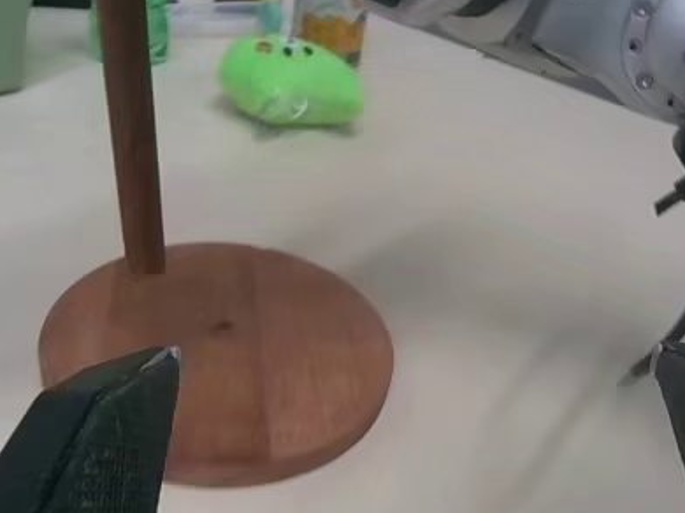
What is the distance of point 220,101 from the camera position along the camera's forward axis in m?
0.54

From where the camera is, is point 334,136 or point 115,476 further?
point 334,136

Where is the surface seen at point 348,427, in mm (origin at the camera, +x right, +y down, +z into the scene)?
(2, 66, 262)

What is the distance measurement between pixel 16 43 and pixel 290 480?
0.38 meters

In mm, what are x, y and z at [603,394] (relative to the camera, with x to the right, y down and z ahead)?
(123, 65, 319)

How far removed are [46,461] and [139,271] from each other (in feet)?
0.81

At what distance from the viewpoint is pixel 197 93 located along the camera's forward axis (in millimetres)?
544

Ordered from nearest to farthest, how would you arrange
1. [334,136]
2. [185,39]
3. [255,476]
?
[255,476] → [334,136] → [185,39]

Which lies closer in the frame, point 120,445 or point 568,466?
point 120,445

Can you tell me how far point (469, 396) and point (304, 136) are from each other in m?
0.26

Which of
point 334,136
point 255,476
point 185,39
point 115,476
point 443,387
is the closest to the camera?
point 115,476

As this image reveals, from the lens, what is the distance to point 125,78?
0.23m

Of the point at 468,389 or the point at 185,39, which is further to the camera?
the point at 185,39

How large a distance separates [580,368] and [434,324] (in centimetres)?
7.5

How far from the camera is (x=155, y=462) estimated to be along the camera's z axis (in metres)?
0.09

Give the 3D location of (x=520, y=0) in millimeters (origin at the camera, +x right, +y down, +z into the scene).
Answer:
(63, -90, 248)

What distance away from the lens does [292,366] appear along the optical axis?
28.5 cm

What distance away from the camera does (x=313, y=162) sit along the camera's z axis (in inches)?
18.57

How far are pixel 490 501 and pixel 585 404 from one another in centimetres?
8.2

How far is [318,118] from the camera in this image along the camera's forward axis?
513 millimetres

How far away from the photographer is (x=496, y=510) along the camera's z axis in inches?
9.93

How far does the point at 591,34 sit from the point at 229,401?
0.626ft

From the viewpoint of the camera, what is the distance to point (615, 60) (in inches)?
10.03
